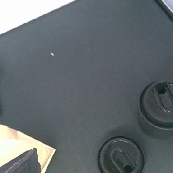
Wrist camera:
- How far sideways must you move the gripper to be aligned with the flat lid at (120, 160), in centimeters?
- 2.8 cm right.
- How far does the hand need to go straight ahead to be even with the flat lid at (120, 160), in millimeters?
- 157 mm ahead.
